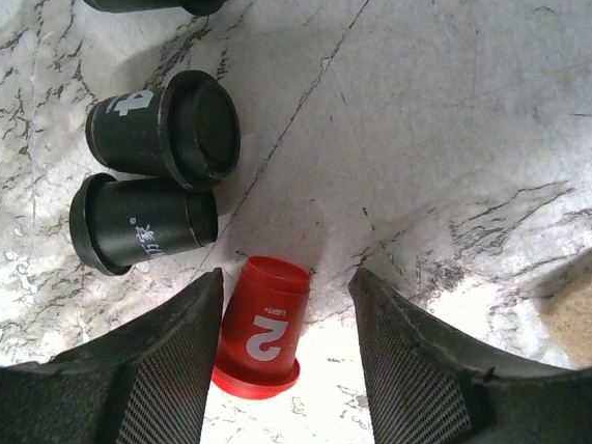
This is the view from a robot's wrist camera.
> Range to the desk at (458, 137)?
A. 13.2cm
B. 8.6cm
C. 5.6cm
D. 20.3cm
A.
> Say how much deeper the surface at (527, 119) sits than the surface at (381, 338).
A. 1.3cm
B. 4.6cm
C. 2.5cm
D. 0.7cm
C.
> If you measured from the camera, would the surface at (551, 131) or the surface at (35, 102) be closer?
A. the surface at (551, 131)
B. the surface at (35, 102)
A.
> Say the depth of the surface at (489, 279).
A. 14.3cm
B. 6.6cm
A.
